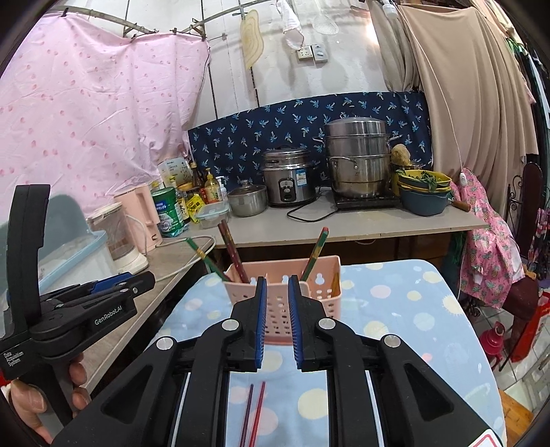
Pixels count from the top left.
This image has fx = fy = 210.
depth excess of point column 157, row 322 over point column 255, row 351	418 mm.
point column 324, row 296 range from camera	372 mm.
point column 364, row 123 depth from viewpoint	680 mm.
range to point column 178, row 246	704 mm.
